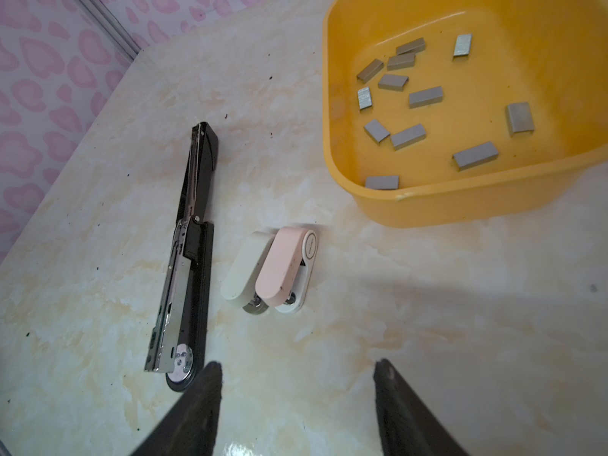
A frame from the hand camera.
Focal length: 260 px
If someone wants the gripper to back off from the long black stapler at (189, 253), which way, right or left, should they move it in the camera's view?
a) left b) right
b
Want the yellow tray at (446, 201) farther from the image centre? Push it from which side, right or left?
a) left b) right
a
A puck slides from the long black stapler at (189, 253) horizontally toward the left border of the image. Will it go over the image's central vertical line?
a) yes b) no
b
